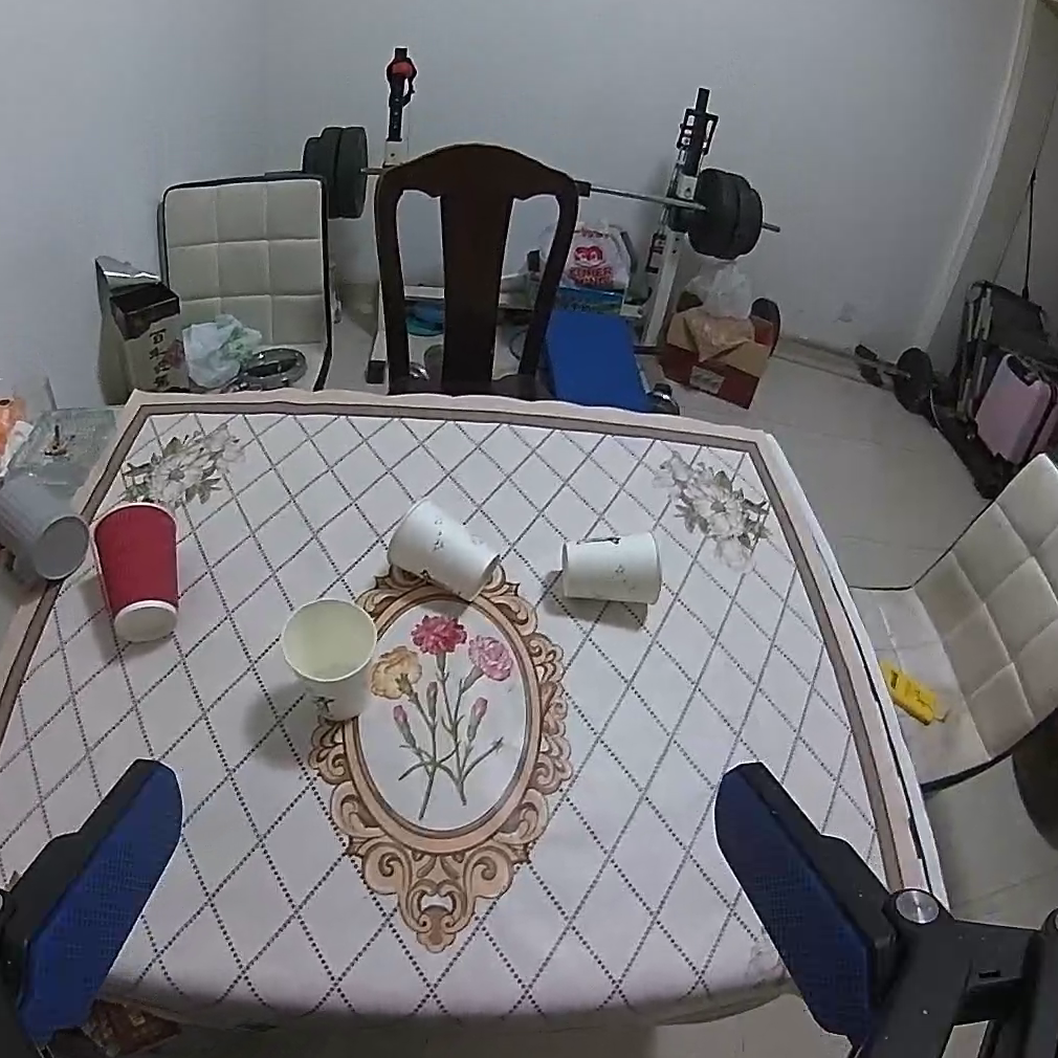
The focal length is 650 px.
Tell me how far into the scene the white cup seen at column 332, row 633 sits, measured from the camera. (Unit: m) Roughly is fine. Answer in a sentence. In camera coordinates, the white cup seen at column 332, row 633 has a depth of 0.49 m.
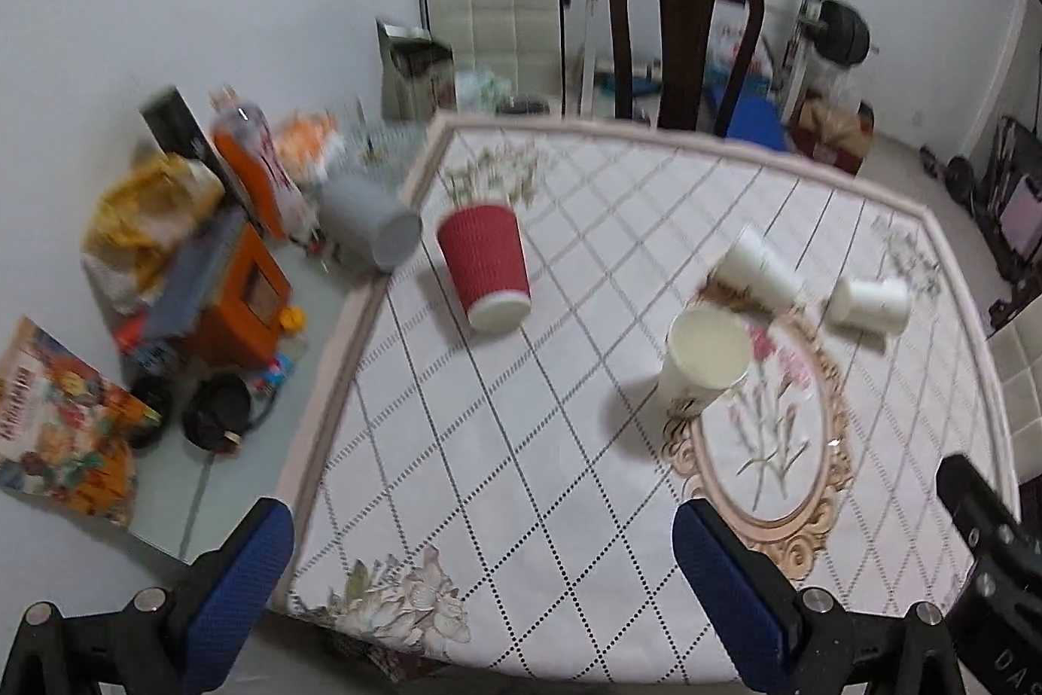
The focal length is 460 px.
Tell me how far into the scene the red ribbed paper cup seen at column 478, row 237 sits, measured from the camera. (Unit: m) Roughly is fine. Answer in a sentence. In camera coordinates, the red ribbed paper cup seen at column 478, row 237 has a depth of 0.43 m.
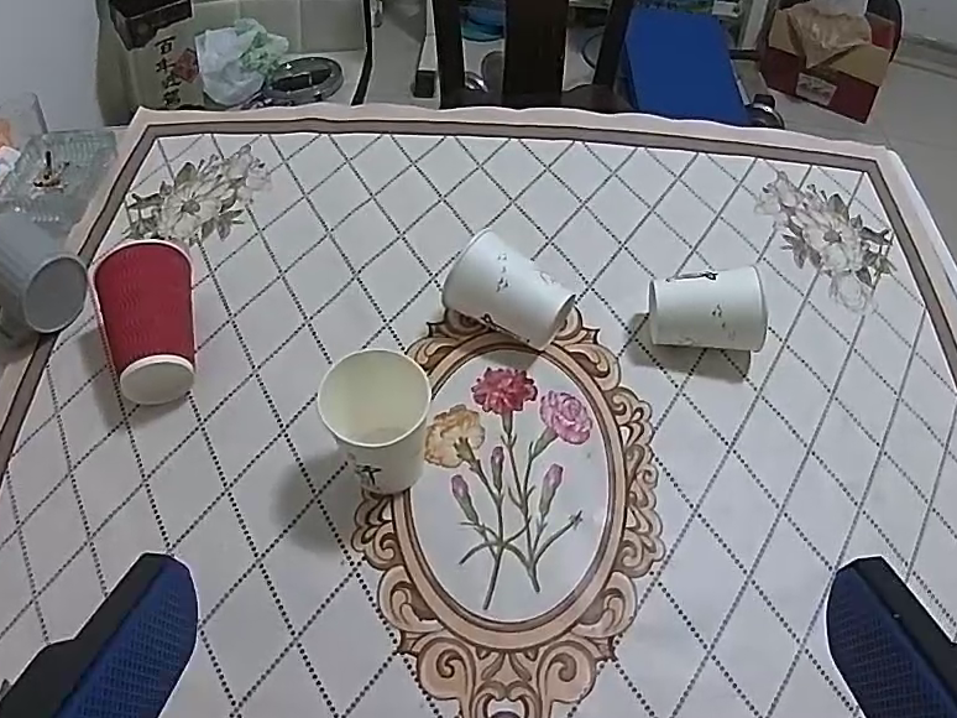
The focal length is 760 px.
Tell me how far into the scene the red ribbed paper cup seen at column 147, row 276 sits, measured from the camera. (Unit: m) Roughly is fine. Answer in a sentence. In camera coordinates, the red ribbed paper cup seen at column 147, row 276 has a depth of 0.55 m.
